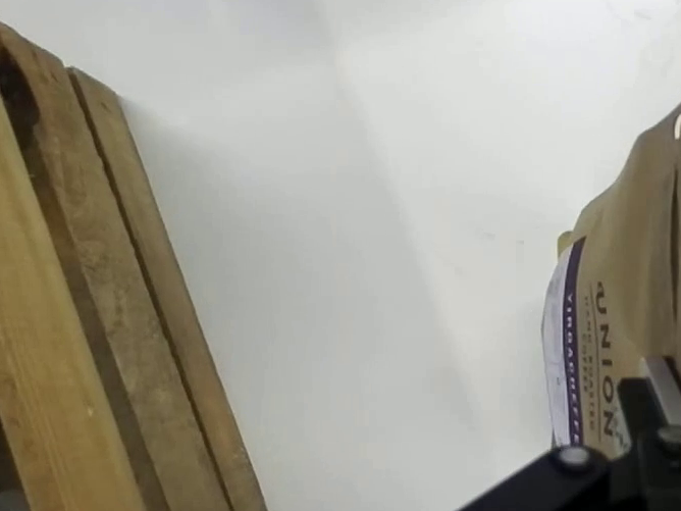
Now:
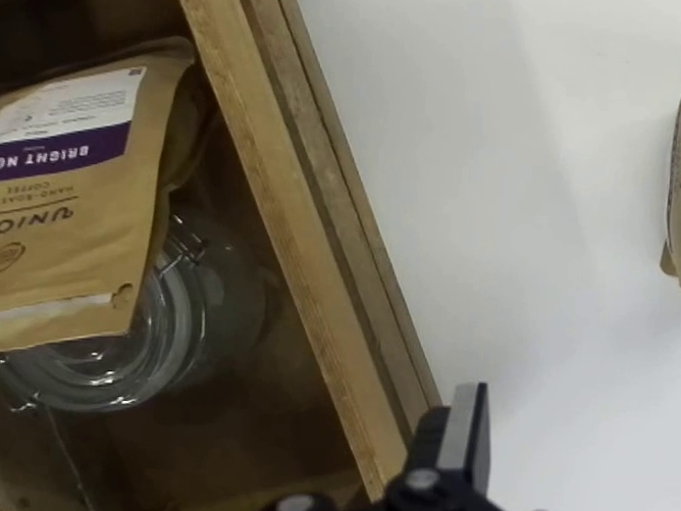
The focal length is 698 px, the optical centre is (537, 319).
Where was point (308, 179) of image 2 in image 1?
[115, 411]
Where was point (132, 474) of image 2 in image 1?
out of view
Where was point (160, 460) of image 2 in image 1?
out of view
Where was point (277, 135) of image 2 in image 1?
[65, 367]
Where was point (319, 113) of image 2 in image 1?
[161, 319]
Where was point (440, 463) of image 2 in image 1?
on the gripper
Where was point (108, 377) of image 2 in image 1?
out of view
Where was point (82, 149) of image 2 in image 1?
out of view
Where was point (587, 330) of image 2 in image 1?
out of view
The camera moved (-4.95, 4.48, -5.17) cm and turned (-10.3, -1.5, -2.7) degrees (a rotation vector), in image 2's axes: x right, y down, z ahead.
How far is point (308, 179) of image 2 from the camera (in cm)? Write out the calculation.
Same point in image 1: (115, 411)
Lens distortion: small
Without the rotation = (115, 411) rotated by (10.3, 1.5, 2.7) degrees = (141, 265)
Disparity in x = 141 - 308 = -167 px
Pixels from centre = 141 - 537 = -396 px
Depth = (focal length × move right - pixels from centre × move ahead) / disparity = (698 × (-4.95) - (-396) × (-5.17)) / (-167) = (-3455.1 - 2047.32) / (-167) = -5502.42 / (-167) = 32.9 cm
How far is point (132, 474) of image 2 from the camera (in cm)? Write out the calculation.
Same point in image 1: out of view, so can't triangulate
Depth ≈ 45.2 cm
